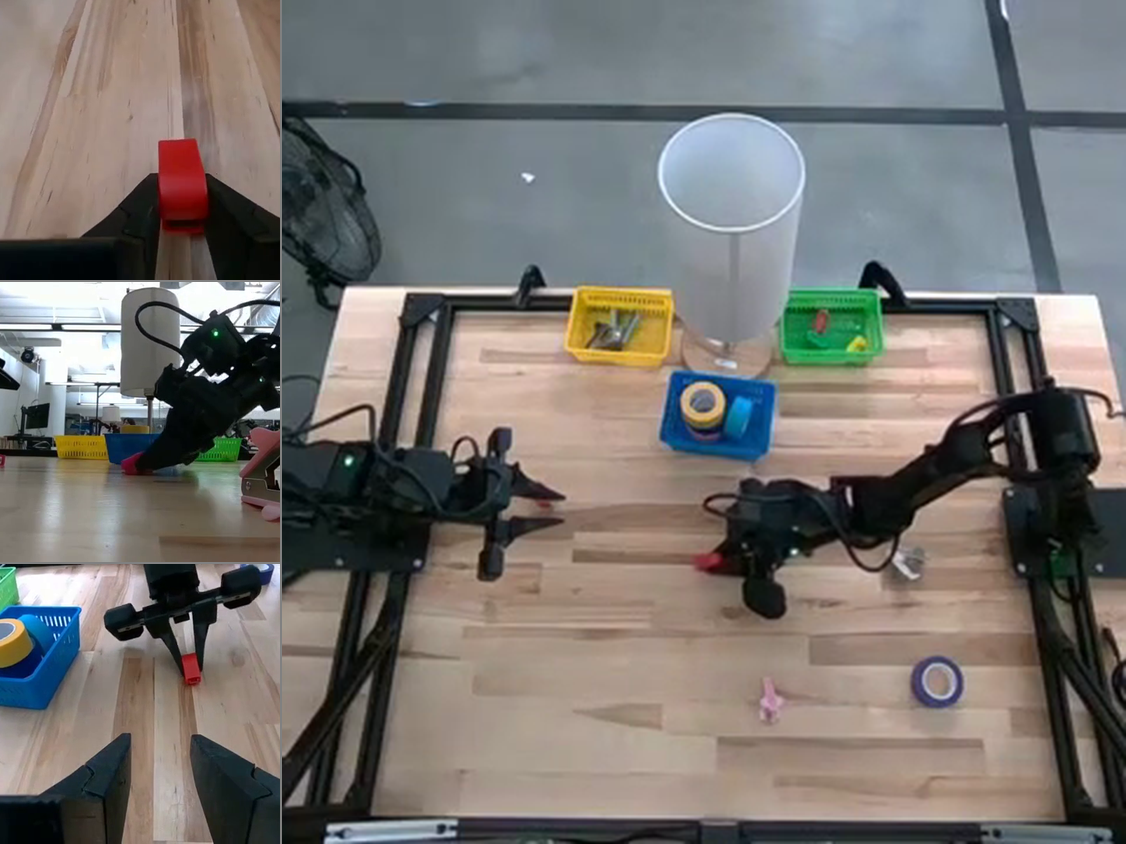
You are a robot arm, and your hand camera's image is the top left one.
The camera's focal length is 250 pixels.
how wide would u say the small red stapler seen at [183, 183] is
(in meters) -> roughly 0.017 m
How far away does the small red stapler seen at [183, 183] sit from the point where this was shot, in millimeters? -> roughly 89 mm
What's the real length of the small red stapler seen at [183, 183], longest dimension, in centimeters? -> roughly 3.8 cm
